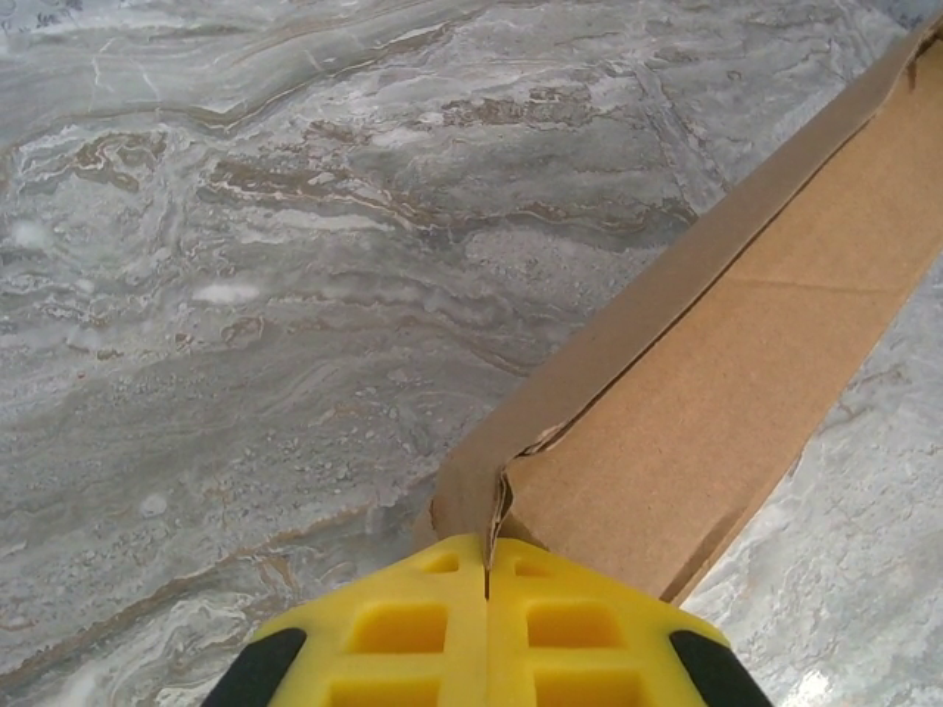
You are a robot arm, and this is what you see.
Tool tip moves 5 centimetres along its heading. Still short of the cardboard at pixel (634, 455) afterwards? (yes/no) no
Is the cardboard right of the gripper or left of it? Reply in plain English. Right, that's it.
